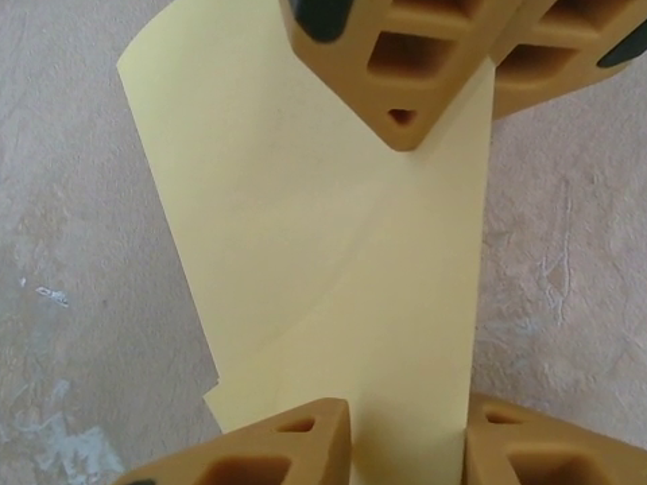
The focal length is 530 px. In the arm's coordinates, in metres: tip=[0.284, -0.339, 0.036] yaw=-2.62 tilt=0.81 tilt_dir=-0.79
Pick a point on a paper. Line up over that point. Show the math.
Paper: at (330, 244)
Going straight down, the gripper lands at: (396, 415)
Gap right in the image ≈ -0.017 m
Gap up in the image ≈ 0.034 m
Image right, in the arm's axes = (cos(yaw), sin(yaw)) = (cos(-2.62), sin(-2.62)) = (-0.867, -0.498)
Image up, in the arm's axes = (-sin(yaw), cos(yaw)) = (0.498, -0.867)
Move = gap right × image right + gap up × image up = -0.017 × (-0.867, -0.498) + 0.034 × (0.498, -0.867) = (0.032, -0.021) m
Target = tip + move = (0.284, -0.339) + (0.032, -0.021) = (0.316, -0.360) m
Length of the move = √(0.032² + (-0.021)²) = 0.038 m
Lined up before the move (within 0.02 m)? 0.038 ≥ 0.02, so no
